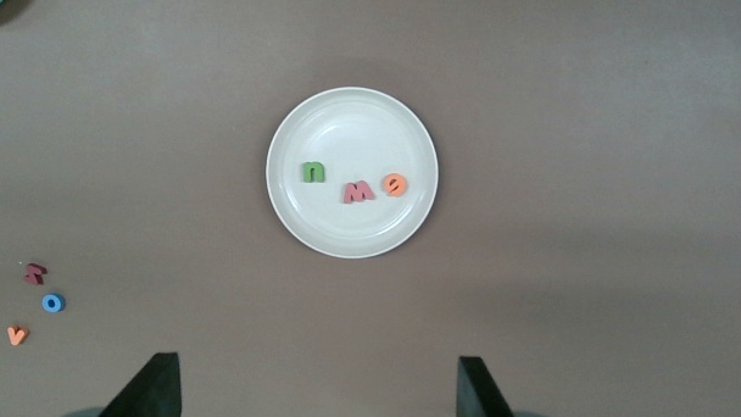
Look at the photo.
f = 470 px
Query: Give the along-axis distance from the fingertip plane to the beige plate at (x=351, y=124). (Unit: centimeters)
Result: 40.2
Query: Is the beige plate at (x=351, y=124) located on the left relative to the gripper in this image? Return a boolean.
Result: false
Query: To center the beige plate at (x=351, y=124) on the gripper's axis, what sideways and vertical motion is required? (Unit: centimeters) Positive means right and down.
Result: [1.2, -9.5]
